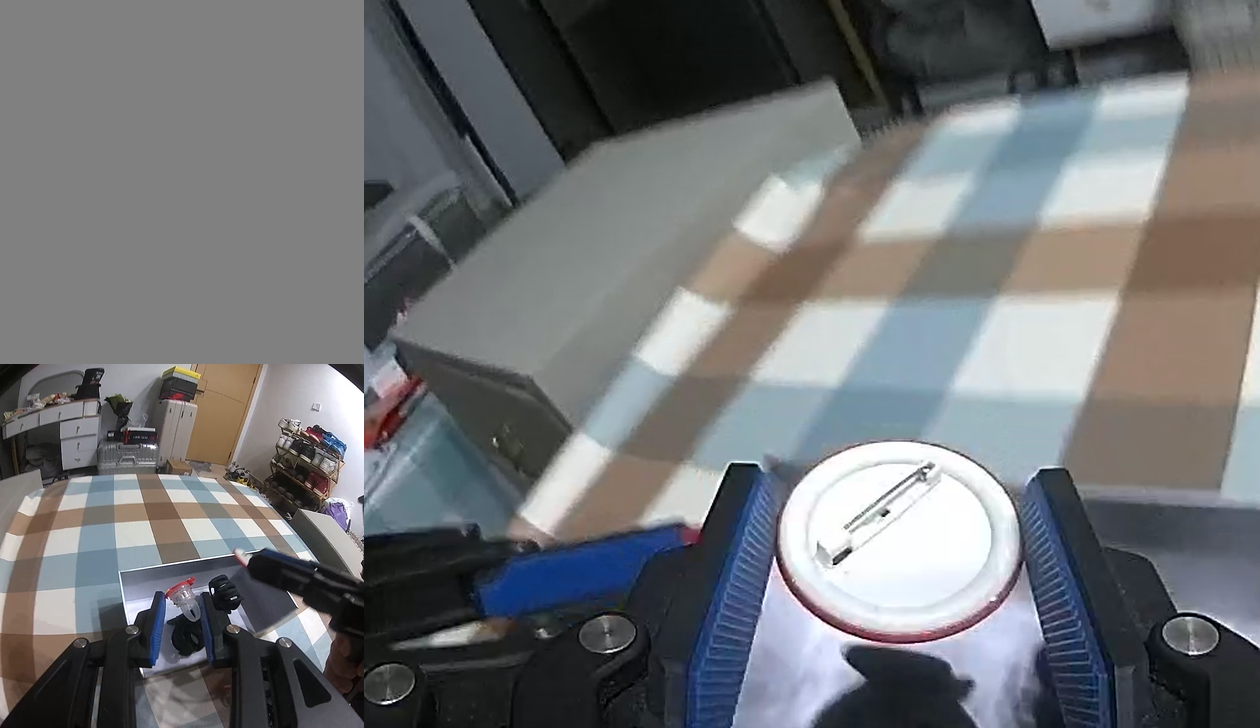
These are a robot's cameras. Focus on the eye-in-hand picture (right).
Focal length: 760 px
farther of the surface at (624, 250) and the surface at (661, 108) = The surface at (661, 108)
depth to the surface at (931, 205) = 47 centimeters
the surface at (661, 108) distance from the surface at (906, 418) = 222 centimeters
the surface at (906, 418) distance from viewpoint = 33 centimeters
depth reading for the surface at (913, 447) = 14 centimeters
closer to viewer the surface at (681, 291) vs the surface at (437, 495) = The surface at (681, 291)
